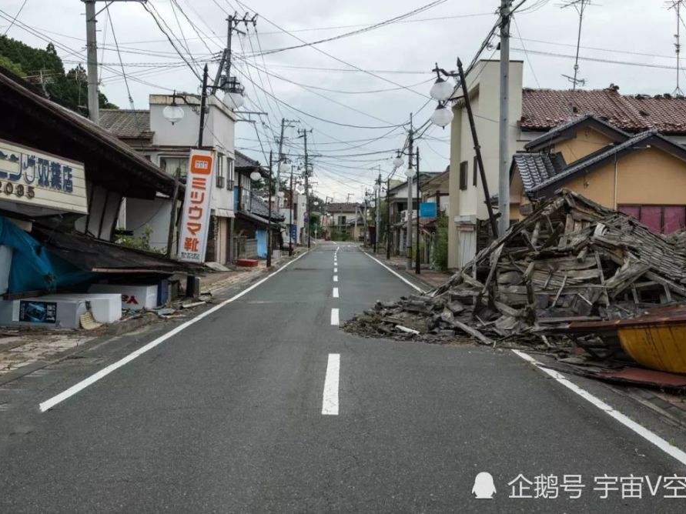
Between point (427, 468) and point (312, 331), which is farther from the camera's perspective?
point (312, 331)

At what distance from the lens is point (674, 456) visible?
4.91 metres

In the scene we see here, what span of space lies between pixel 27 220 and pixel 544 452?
1125cm

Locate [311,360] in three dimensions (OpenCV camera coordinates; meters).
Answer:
(-0.49, 1.59, 8.82)

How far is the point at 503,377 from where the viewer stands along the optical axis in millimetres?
7873

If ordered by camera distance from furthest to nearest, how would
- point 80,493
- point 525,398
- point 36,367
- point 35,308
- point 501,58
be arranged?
point 501,58 > point 35,308 > point 36,367 > point 525,398 > point 80,493

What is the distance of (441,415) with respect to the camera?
5986mm

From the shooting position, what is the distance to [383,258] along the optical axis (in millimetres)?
49417

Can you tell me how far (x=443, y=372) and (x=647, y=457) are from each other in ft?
11.4

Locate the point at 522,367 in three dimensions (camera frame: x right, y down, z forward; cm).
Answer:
(269, 166, 857)

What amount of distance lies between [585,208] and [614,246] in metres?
2.44

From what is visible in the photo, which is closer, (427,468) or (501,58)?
(427,468)

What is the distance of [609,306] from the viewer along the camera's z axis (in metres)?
10.5

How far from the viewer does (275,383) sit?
729 cm

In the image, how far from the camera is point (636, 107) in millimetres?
27290

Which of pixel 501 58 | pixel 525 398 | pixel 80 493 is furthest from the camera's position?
pixel 501 58

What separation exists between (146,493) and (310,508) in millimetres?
1181

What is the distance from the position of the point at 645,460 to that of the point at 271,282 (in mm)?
20770

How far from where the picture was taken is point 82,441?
16.7 ft

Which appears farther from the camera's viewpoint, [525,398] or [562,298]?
[562,298]

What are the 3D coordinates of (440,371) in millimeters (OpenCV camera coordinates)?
(1393, 1641, 8210)

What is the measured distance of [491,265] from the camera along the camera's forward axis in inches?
520

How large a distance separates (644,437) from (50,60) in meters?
43.3
